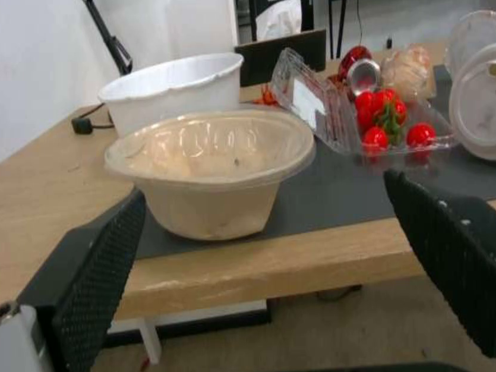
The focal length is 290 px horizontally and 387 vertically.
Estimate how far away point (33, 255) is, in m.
0.294
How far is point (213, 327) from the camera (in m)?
1.073
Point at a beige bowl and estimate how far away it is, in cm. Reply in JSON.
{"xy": [192, 192], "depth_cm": 20.7}
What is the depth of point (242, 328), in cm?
107.6
